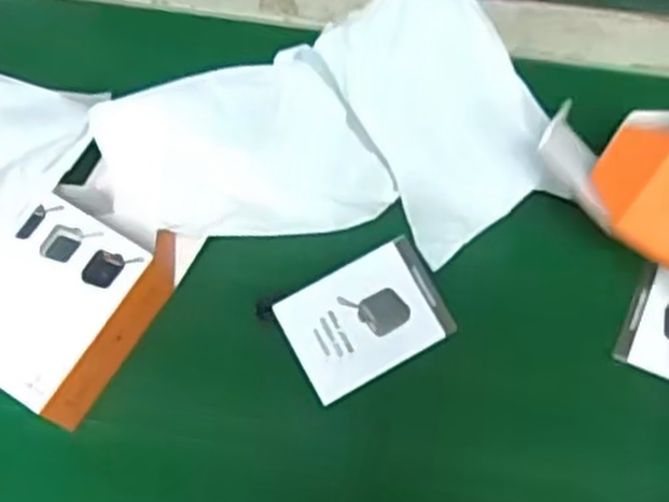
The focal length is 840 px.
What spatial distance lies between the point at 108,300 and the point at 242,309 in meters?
0.095

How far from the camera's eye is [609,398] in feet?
1.748

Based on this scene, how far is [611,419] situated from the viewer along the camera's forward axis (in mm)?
529

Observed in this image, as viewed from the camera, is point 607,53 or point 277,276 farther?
point 607,53

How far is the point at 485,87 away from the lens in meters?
0.527

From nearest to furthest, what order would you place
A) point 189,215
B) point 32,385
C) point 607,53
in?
1. point 32,385
2. point 189,215
3. point 607,53

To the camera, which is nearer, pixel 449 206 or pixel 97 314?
pixel 97 314

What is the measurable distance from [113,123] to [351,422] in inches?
9.49

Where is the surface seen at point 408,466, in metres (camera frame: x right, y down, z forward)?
(0.048, 0.139, 0.538)

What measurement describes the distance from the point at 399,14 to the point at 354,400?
0.245 metres

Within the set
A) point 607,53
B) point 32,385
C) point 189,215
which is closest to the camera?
point 32,385

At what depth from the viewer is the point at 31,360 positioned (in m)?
0.480

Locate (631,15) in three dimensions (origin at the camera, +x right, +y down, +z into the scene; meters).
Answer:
(0.219, -0.173, 0.622)

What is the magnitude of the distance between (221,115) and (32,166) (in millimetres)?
120

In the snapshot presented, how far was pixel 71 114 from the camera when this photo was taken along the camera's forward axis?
0.512 metres

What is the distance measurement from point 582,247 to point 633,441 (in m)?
0.129

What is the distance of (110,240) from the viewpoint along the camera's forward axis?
1.656ft

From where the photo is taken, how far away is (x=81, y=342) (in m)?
0.484

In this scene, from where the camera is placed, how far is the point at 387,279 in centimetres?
54.9

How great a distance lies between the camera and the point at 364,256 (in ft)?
1.809

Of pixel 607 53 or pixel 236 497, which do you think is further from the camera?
pixel 607 53

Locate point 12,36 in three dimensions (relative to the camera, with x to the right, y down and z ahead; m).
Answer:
(-0.245, -0.164, 0.638)

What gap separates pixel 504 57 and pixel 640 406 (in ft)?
0.775
